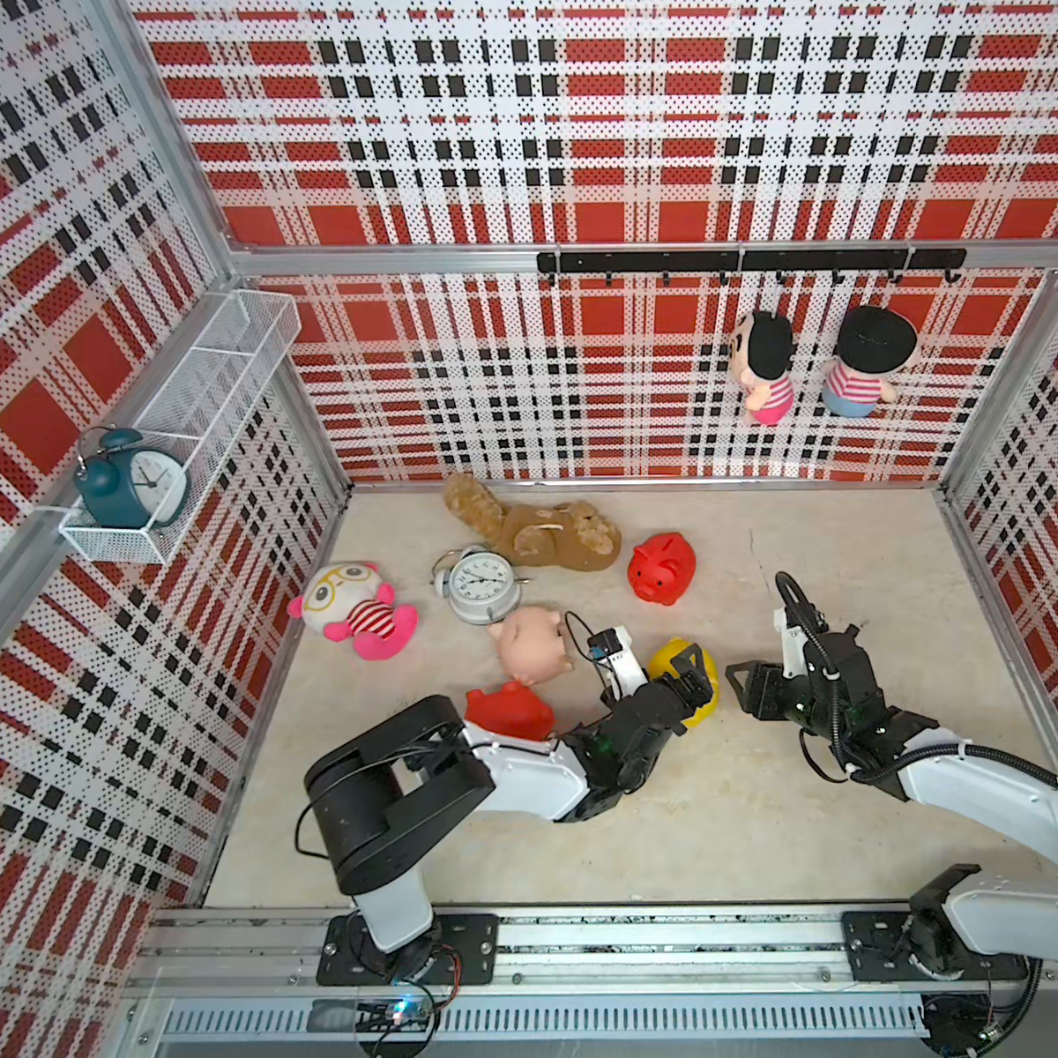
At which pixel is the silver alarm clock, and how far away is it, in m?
(479, 584), 1.047 m
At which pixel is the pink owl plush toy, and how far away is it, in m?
(347, 597), 0.991 m
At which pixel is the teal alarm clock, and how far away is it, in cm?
(124, 483), 62.3 cm
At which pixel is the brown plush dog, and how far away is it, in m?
(569, 535), 1.040 m
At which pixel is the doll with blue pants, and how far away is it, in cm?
(873, 343), 94.1 cm
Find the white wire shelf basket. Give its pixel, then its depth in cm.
(197, 413), 80.2 cm
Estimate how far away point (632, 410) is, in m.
1.18
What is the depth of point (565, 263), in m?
0.91
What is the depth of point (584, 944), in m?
0.76
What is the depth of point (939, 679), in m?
0.98
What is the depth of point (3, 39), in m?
0.60
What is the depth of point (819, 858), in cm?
83.0
